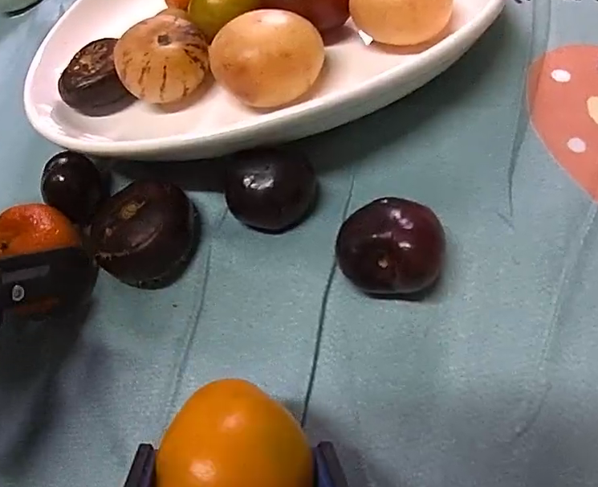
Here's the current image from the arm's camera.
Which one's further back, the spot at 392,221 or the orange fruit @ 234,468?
The spot at 392,221.

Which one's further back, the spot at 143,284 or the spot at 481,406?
The spot at 143,284.

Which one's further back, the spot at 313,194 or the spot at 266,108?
The spot at 266,108.

